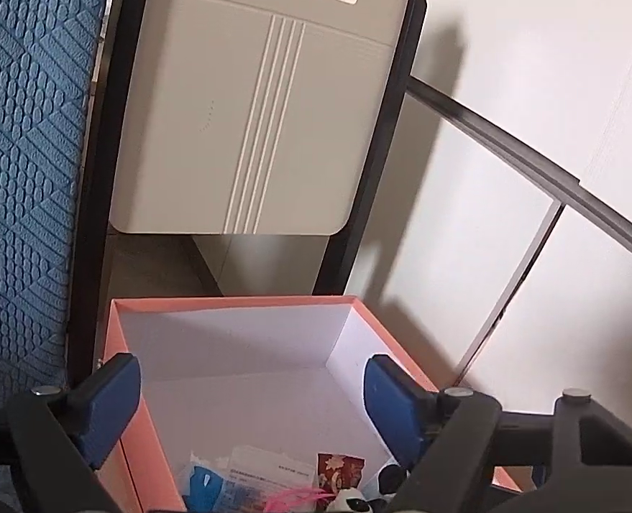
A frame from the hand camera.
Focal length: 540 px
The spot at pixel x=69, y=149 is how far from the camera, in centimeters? 42.1 centimeters
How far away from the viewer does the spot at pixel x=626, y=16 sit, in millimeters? 479 millimeters
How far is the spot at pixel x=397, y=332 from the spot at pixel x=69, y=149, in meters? 0.525 meters
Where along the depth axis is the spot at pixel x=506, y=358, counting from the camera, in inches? 24.2 inches
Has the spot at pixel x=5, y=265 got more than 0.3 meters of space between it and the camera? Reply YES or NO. YES
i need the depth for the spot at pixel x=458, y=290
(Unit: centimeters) 67.3 centimeters
